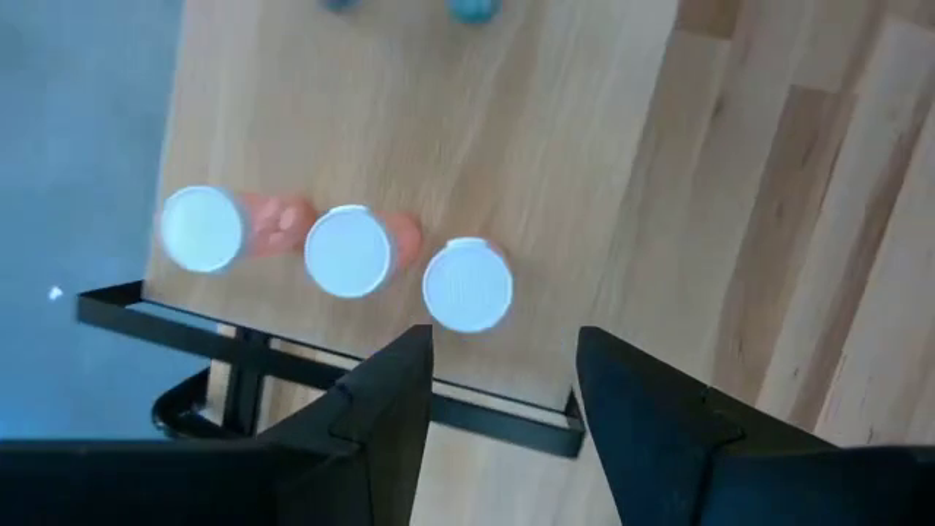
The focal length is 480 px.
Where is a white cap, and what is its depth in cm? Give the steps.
Position in the image: (469, 278)
Edges: (436, 254), (500, 319)
Size in pixels = sqrt((500 - 436)^2 + (319 - 254)^2) = 91 px
Physical size ≈ 2.6 cm
Depth = focal length * physical size / size in pixels = 480 * 2.6 / 91 = 13.7 cm
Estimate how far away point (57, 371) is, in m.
1.23
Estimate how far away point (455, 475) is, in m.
0.36
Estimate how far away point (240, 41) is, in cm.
19.2
